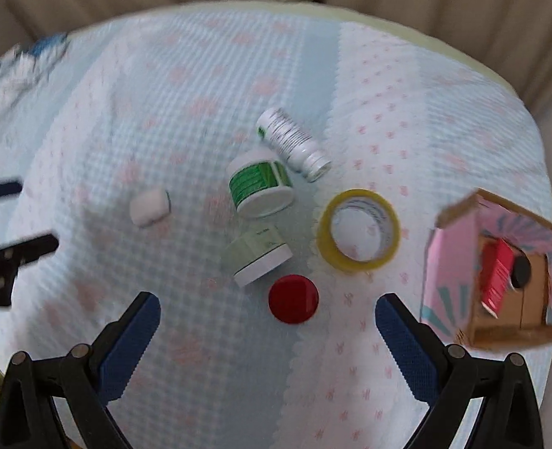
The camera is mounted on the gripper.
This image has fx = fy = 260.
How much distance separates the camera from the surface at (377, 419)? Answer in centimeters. Approximately 22.2 centimeters.
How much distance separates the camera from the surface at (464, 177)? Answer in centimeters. The camera is 31.7 centimeters from the surface at (464, 177).
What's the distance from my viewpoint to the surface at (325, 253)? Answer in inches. Maybe 10.9 inches.
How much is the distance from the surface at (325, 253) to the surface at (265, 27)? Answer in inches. I get 18.4 inches.
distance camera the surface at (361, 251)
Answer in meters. 0.291 meters or so.
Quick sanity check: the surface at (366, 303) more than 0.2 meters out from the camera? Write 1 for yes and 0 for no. 1
